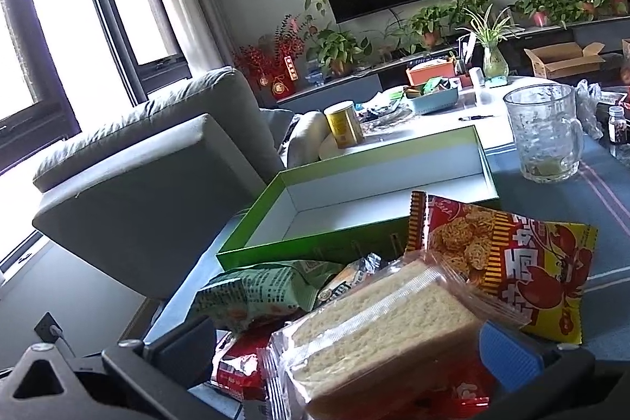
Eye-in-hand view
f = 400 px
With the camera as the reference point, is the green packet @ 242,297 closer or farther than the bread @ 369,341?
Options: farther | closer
farther
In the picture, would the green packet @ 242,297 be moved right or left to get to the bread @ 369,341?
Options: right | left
right
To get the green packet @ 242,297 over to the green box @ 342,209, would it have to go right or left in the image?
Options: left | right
right
